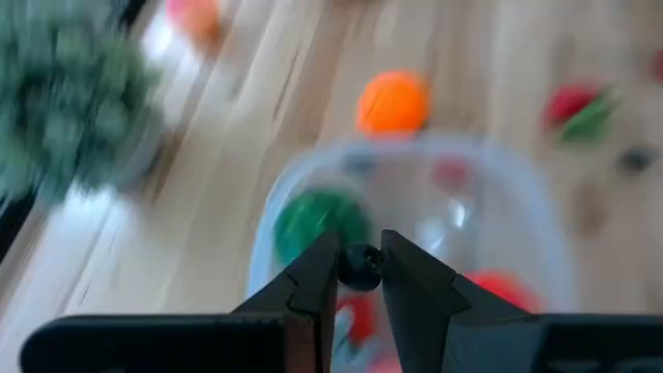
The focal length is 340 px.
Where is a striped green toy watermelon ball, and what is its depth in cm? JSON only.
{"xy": [323, 210], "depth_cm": 18.9}
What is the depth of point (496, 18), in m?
0.293
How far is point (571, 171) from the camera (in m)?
0.228
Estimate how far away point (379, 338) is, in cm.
20.9
